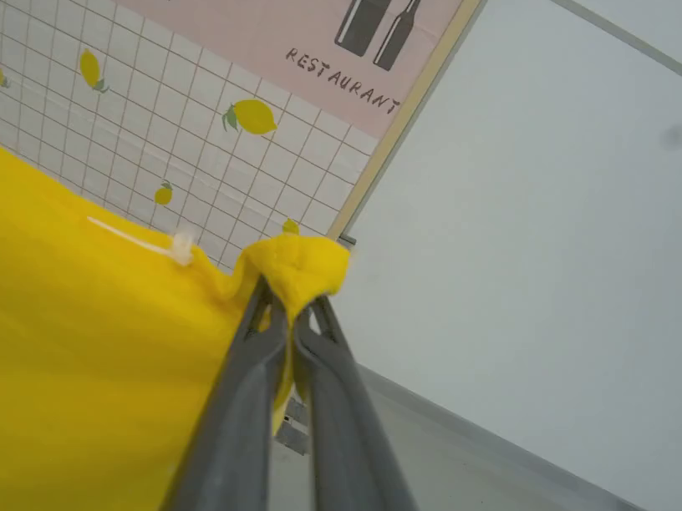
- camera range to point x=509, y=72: 0.680 m
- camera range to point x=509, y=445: 1.084 m
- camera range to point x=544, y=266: 0.837 m
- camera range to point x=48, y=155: 0.657 m
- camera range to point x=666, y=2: 0.624 m
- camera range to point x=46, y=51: 0.576 m
